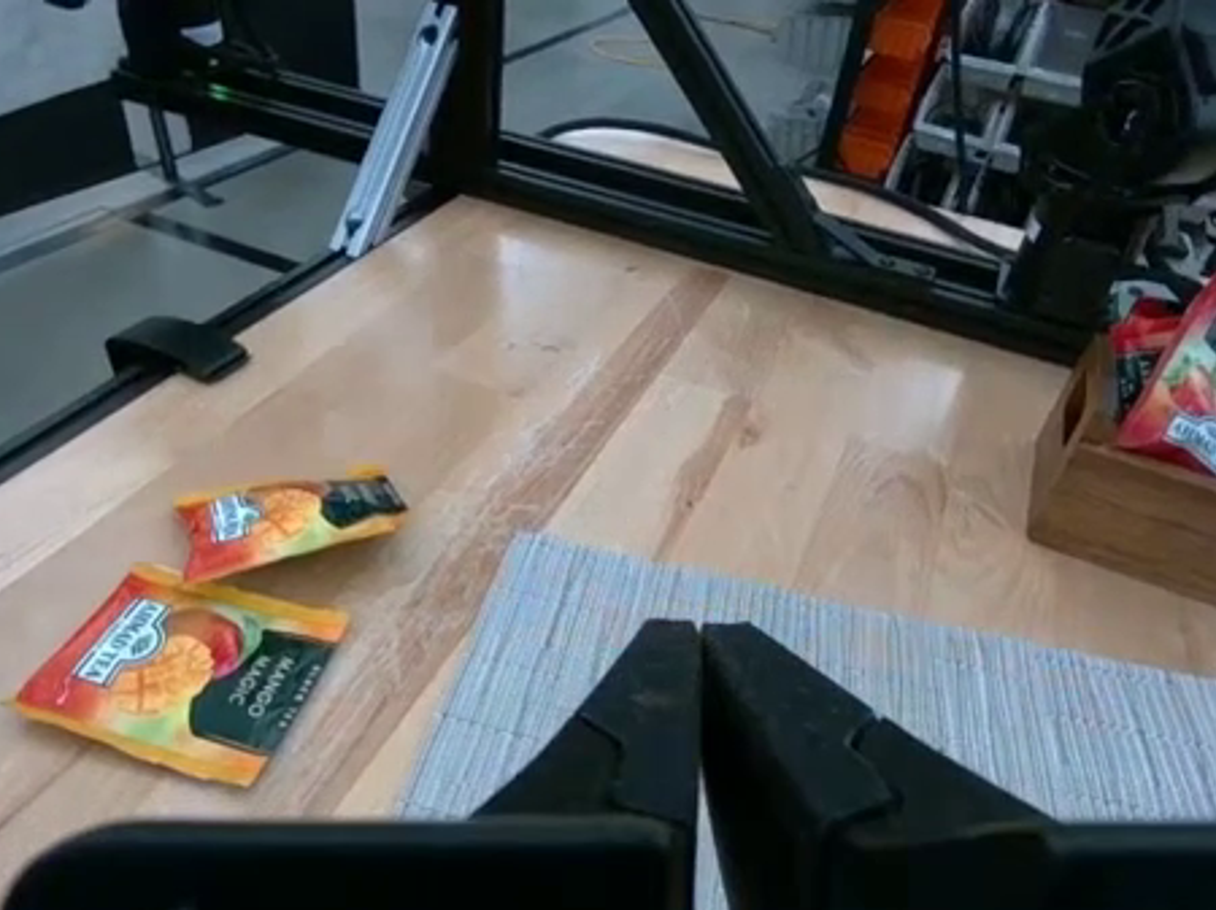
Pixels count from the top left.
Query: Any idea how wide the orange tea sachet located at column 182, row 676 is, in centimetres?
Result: 7.3 cm
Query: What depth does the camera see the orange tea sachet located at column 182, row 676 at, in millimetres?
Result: 259 mm
